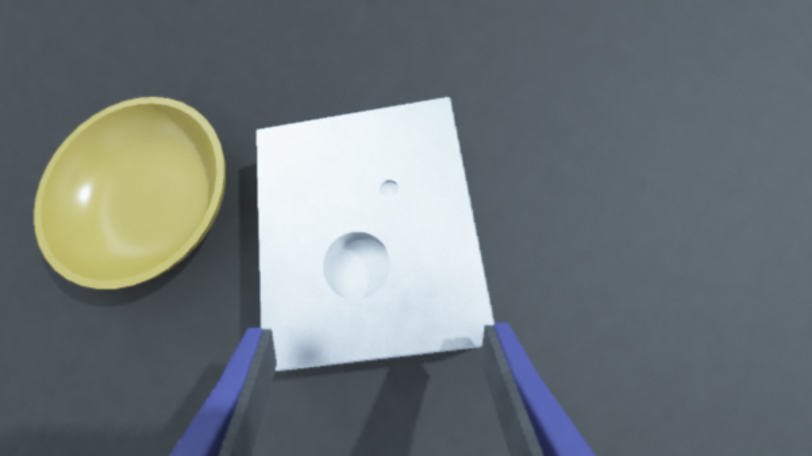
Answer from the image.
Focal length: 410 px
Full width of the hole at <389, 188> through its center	0.007 meters
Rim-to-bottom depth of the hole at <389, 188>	0.003 meters
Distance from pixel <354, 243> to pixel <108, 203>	0.117 meters
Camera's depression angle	76 degrees
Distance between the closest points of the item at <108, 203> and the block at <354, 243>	0.016 meters
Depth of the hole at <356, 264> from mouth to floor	0.013 meters
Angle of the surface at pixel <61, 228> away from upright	31 degrees
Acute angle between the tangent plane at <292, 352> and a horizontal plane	0 degrees
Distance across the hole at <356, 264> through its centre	0.023 meters
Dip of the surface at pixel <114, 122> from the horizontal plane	66 degrees
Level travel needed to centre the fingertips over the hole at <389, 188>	0.052 meters
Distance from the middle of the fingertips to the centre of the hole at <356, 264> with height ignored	0.027 meters
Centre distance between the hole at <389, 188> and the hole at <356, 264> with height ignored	0.029 meters
